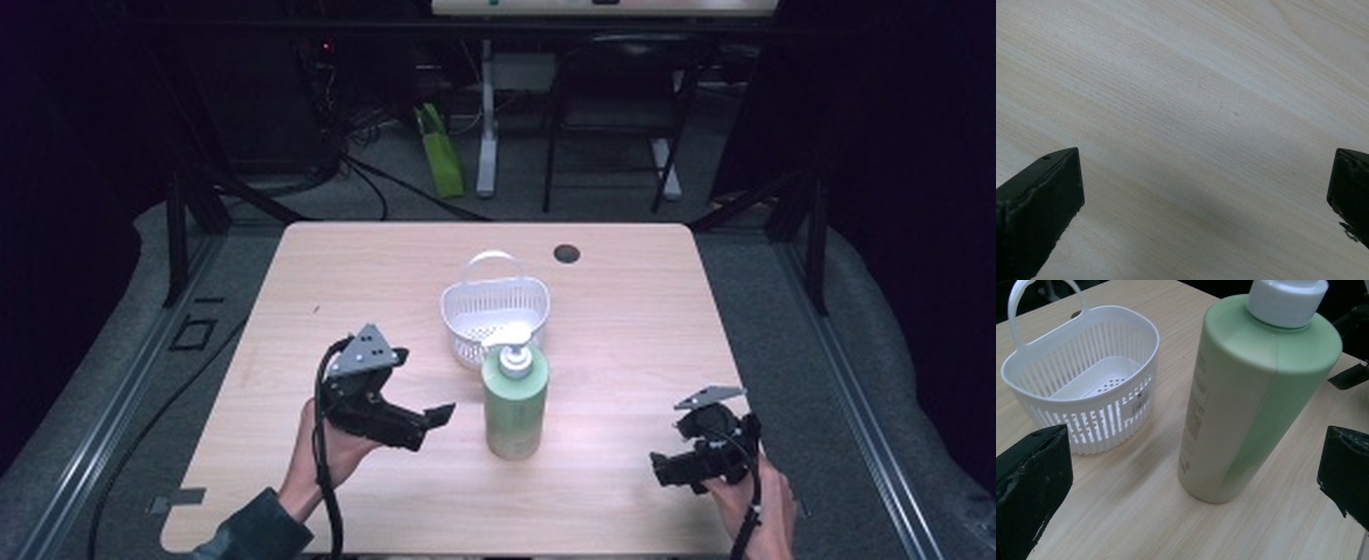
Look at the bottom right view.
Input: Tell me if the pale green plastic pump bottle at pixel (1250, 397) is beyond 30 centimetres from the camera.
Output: Nope
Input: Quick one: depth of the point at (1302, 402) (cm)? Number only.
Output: 15.1
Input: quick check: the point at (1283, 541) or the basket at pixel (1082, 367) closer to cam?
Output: point at (1283, 541)
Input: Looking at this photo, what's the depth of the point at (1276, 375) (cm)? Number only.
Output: 12.8
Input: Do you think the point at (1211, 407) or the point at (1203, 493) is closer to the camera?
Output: point at (1211, 407)
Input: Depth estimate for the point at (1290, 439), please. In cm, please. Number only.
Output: 33.0
